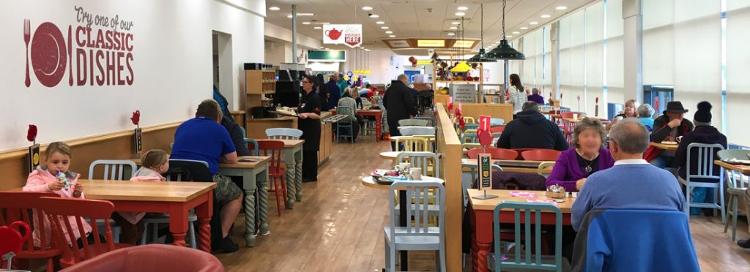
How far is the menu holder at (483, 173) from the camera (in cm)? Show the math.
Edge pixels: (478, 154), (486, 199)
Real size ≈ 27.0 cm
Apparent size = √((486 - 478)² + (199 - 154)²) = 46 px
Focal length ≈ 670 px
Distance = focal length · real size / apparent size = 670 · 27.0 / 46 = 393.3 cm
